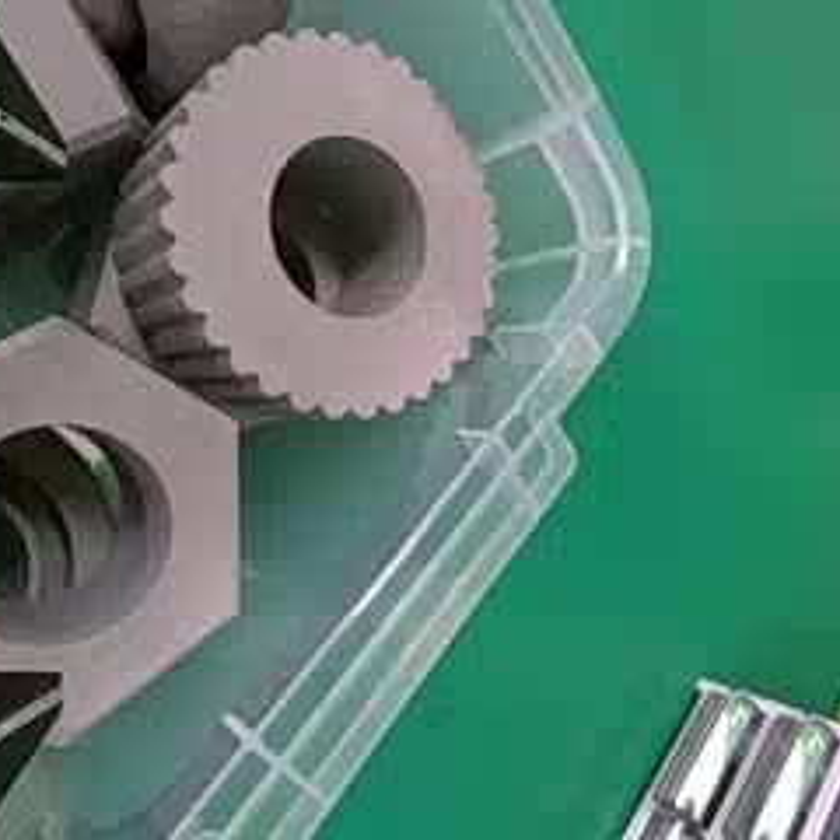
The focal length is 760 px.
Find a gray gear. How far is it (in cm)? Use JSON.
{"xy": [306, 236], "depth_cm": 25.3}
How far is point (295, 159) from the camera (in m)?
0.226
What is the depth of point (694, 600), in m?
0.464
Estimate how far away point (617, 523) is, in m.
0.428
